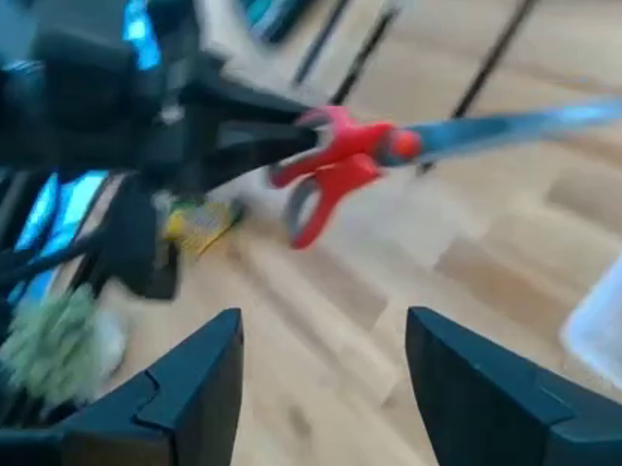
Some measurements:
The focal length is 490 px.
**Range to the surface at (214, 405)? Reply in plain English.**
It's about 7.4 cm away.

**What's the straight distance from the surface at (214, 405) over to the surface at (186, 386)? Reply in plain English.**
That's roughly 0.9 cm.

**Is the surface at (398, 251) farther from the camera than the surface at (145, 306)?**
no

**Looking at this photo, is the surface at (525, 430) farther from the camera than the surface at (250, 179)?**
no

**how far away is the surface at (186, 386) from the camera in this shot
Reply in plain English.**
Around 6.7 cm.

